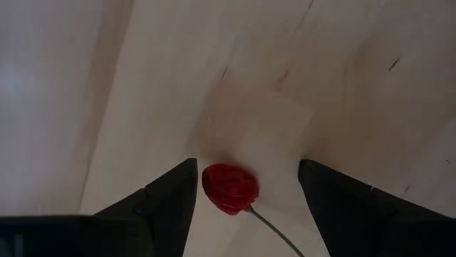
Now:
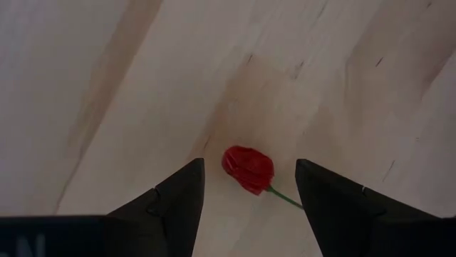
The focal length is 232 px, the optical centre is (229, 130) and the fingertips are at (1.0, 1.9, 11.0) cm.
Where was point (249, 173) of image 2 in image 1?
[227, 196]
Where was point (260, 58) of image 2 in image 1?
[236, 72]
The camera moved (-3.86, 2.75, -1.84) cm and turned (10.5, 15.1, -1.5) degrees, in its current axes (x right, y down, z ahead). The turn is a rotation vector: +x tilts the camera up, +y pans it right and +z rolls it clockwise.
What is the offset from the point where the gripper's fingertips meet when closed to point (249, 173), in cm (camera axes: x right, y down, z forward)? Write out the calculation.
Match in image 1: (227, 196)
Lens distortion: small
With the camera's turn undone = (227, 196) rotated by (-10.5, -15.1, 1.5) degrees = (159, 248)
Disparity in x = 159 - 249 = -90 px
Pixels from centre = 159 - 229 = -70 px
Depth = (focal length × move right - pixels from centre × move ahead) / disparity = (232 × (-3.86) - (-70) × (-1.84)) / (-90) = (-895.52 - 128.8) / (-90) = -1024.32 / (-90) = 11.4 cm
Right of the camera = (x - centre x) × depth / focal length = (249 - 229) × 11.4 / 232 = 1.0 cm
Down from the camera = (y - centre y) × depth / focal length = (173 - 130) × 11.4 / 232 = 2.1 cm
From the fingertips = (right, down, depth) - fingertips = (1.0, 2.1, 11.4) - (1.0, 1.9, 11.0) = (0.0, 0.2, 0.4) cm
Between the fingers? yes
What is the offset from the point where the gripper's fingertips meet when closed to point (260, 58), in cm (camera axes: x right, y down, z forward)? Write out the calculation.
Match in image 1: (236, 72)
Lens distortion: small
With the camera's turn undone = (236, 72) rotated by (-10.5, -15.1, 1.5) degrees = (175, 114)
Disparity in x = 175 - 260 = -85 px
Pixels from centre = 175 - 229 = -54 px
Depth = (focal length × move right - pixels from centre × move ahead) / disparity = (232 × (-3.86) - (-54) × (-1.84)) / (-85) = (-895.52 - 99.36) / (-85) = -994.88 / (-85) = 11.7 cm
Right of the camera = (x - centre x) × depth / focal length = (260 - 229) × 11.7 / 232 = 1.6 cm
Down from the camera = (y - centre y) × depth / focal length = (58 - 130) × 11.7 / 232 = -3.6 cm
From the fingertips = (right, down, depth) - fingertips = (1.6, -3.6, 11.7) - (1.0, 1.9, 11.0) = (0.6, -5.5, 0.7) cm
Between the fingers? no
